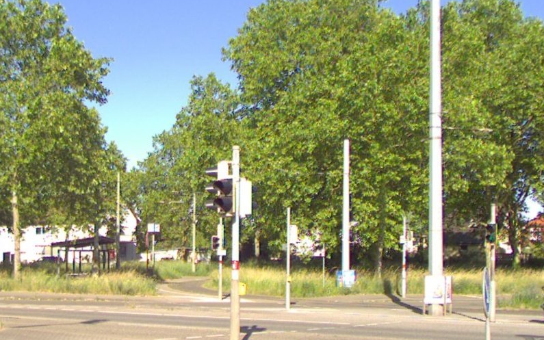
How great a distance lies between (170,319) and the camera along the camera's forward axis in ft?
58.5

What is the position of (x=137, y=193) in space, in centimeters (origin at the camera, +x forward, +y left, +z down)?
(6421, 1279, 198)

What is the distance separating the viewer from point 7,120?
30.0m

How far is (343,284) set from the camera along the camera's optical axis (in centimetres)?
3400

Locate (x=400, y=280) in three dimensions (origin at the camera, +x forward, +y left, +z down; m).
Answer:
(35.56, -6.21, 5.36)

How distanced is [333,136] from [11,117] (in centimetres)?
1851

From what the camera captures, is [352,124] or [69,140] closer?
[69,140]

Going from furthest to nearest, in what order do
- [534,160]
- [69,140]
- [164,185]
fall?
1. [164,185]
2. [534,160]
3. [69,140]

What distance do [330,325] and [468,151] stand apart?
20313 millimetres

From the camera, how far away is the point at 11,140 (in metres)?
30.4

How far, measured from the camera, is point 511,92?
42125 mm

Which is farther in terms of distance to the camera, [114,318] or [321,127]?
[321,127]

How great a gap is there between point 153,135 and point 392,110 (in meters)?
39.4

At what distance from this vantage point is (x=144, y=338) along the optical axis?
489 inches

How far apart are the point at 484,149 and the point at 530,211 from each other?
1284 inches

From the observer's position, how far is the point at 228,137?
48097 mm

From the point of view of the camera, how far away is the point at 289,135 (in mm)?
42605

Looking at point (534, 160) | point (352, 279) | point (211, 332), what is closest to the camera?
point (211, 332)

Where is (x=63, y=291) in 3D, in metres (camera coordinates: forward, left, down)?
(30.81, 9.81, 5.46)

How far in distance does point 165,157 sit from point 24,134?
45206mm

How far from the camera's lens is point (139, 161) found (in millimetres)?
76879

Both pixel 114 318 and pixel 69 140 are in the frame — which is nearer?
pixel 114 318

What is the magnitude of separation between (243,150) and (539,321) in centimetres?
3505
